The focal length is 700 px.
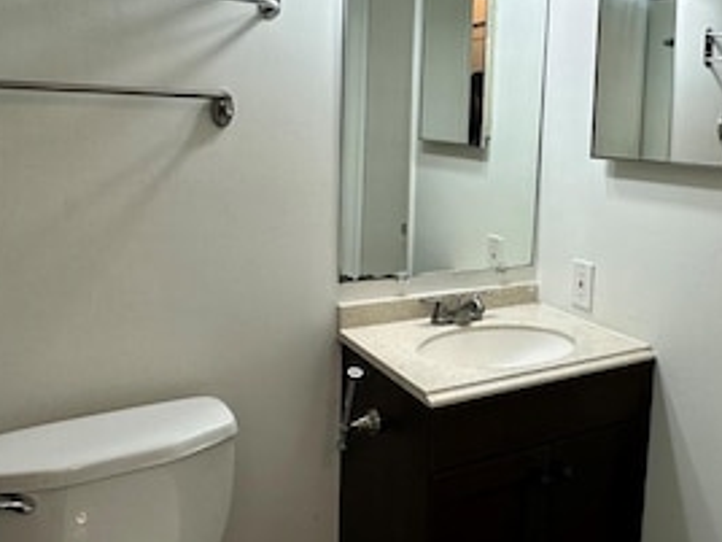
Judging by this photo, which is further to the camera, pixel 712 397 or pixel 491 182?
pixel 491 182

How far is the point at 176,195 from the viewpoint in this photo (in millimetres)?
1650

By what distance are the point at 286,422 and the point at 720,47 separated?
1.38 m

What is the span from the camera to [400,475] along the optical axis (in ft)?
5.37

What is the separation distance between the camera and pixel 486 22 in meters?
1.89

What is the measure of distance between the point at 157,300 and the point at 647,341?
119 centimetres

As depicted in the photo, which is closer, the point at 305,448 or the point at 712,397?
the point at 712,397

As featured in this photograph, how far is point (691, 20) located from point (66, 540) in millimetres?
1680

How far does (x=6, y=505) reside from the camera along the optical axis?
4.64ft

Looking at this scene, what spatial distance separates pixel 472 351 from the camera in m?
1.89

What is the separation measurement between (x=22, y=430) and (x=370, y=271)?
0.84 m

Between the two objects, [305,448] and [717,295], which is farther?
[305,448]

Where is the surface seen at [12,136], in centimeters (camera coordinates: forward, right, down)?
(150, -68, -28)

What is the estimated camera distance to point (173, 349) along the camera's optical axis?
172cm

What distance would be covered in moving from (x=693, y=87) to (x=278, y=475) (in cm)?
140

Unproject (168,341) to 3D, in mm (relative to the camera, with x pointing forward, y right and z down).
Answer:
(1712, -423, 148)

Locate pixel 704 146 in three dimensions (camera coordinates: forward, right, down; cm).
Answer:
(147, 78, -28)

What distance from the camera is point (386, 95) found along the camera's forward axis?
5.98 ft

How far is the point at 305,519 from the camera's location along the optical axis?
197 cm

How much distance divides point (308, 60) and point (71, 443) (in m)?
0.96

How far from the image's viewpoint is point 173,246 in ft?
5.49
